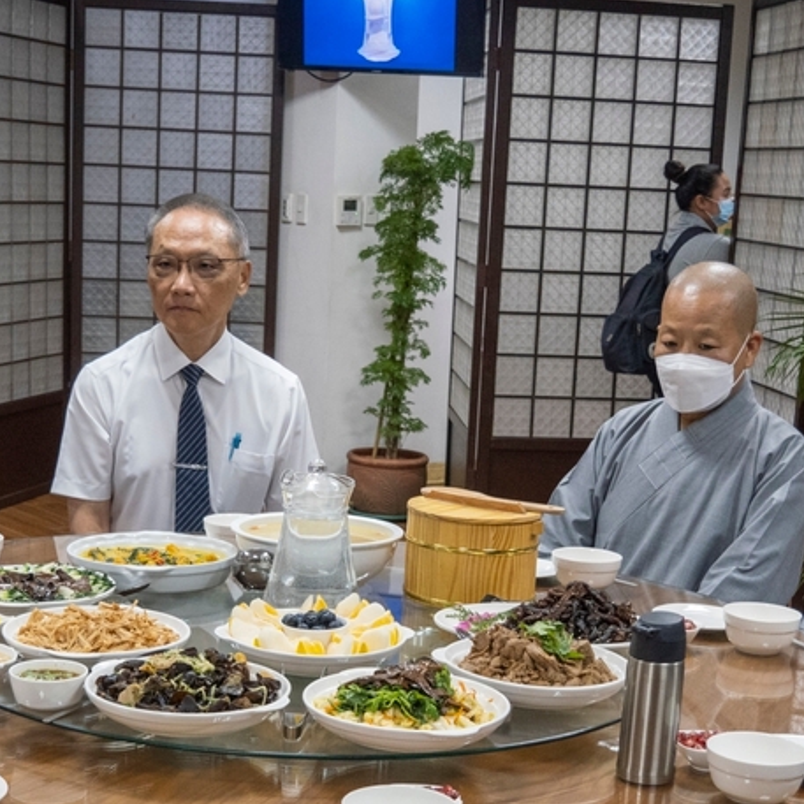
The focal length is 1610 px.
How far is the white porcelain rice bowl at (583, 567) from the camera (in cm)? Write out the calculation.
Endpoints: (551, 557), (620, 567)
True size ≈ 12.0 cm
Size in pixels = √((620 − 551)² + (567 − 557)²) = 70 px
Distance from the camera = focal length × true size ÷ size in pixels = 1610 × 12.0 ÷ 70 = 276.0 cm
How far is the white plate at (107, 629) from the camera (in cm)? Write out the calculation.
Endpoints: (5, 640), (188, 624)
True size ≈ 24.9 cm
Size in pixels = √((188 − 5)² + (640 − 624)²) = 184 px
Distance from the camera = focal length × true size ÷ size in pixels = 1610 × 24.9 ÷ 184 = 217.9 cm
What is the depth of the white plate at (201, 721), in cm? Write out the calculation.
Endpoints: (86, 695), (289, 700)
True size ≈ 23.9 cm
Size in pixels = √((289 − 86)² + (700 − 695)²) = 203 px
Distance from the camera = focal length × true size ÷ size in pixels = 1610 × 23.9 ÷ 203 = 189.6 cm
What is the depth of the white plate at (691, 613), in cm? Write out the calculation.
Endpoints: (653, 610), (724, 612)
True size ≈ 11.6 cm
Size in pixels = √((724 − 653)² + (612 − 610)²) = 71 px
Distance from the camera = focal length × true size ÷ size in pixels = 1610 × 11.6 ÷ 71 = 263.0 cm
